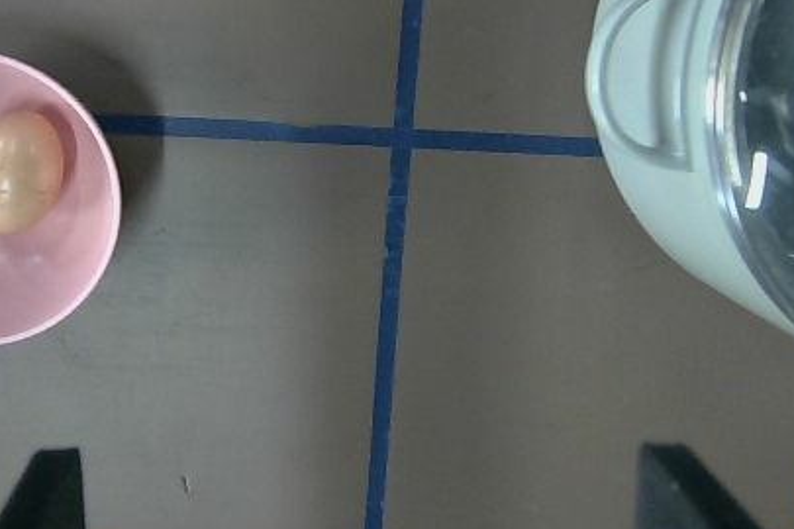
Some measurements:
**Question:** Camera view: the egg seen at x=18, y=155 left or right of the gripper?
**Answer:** left

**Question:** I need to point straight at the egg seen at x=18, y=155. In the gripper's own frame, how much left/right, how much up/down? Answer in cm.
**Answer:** 13.6 centimetres to the left; 2.4 centimetres up

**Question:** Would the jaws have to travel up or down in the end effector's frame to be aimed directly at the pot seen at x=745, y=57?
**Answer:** up

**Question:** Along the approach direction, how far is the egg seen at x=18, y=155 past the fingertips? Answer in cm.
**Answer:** about 26.5 centimetres

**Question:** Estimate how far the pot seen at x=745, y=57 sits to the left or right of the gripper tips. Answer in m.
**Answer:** 0.149 metres to the right

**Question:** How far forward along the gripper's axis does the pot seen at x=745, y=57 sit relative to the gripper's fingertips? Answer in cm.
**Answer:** about 16.3 centimetres

